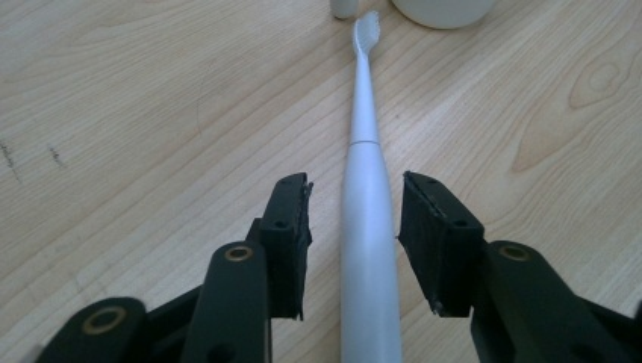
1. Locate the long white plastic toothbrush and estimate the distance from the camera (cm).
(x=368, y=250), 14.3cm
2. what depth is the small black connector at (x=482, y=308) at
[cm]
not visible
